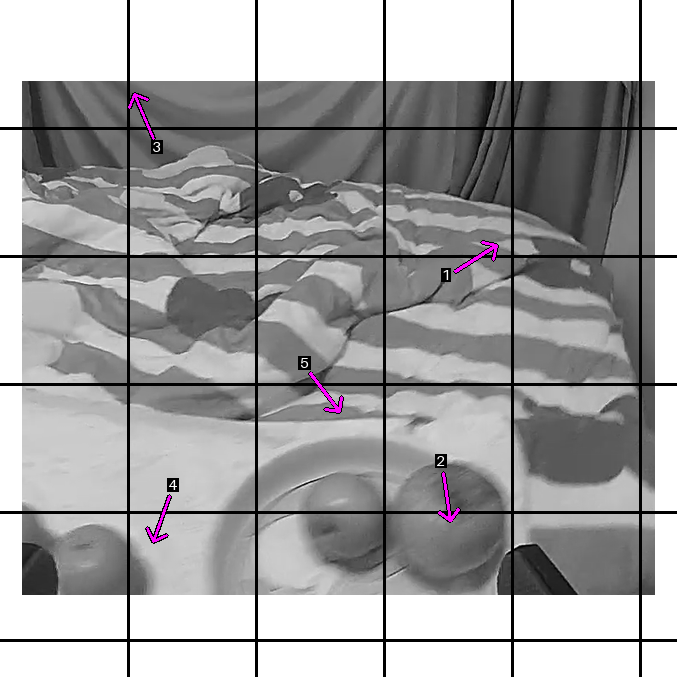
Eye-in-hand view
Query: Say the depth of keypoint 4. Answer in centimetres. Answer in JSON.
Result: {"result_cm": 32.1}
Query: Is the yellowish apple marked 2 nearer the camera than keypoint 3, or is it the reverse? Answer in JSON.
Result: {"result": "yellowish apple marked 2"}
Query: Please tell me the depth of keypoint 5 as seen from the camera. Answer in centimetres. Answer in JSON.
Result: {"result_cm": 64.3}
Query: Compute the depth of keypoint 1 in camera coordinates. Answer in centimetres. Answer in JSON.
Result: {"result_cm": 101.7}
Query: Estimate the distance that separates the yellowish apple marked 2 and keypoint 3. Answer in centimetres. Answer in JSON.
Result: {"result_cm": 158.9}
